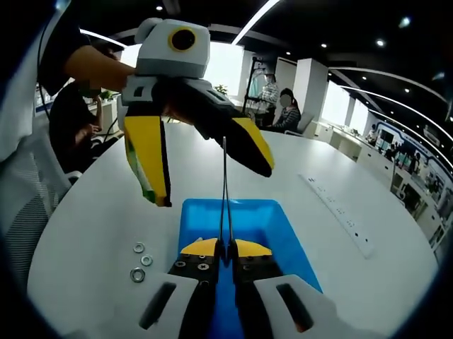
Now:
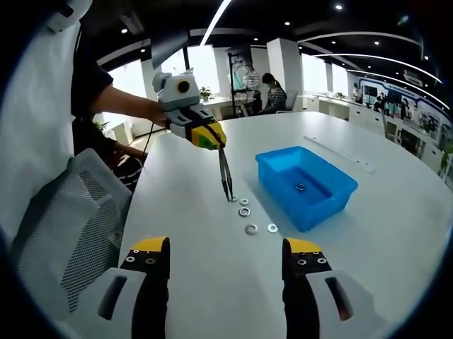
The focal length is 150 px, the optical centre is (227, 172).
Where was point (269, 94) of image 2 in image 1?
[283, 111]
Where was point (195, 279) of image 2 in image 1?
out of view
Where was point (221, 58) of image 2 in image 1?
[247, 62]
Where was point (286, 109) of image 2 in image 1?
[296, 131]
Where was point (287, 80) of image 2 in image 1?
[307, 103]
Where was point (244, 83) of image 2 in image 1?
[262, 93]
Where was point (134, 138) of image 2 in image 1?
hidden
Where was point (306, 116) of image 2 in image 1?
[314, 145]
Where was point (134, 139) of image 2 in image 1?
hidden
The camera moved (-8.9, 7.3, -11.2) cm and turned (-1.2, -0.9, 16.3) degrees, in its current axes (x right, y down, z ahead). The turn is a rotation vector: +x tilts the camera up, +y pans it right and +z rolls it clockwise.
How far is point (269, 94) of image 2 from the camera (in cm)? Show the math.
Same point in image 1: (283, 111)
Lens distortion: too large to triangulate
Depth ~ 209.3 cm
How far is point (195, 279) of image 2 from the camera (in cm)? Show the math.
Same point in image 1: out of view, so can't triangulate
Depth ~ 14.2 cm
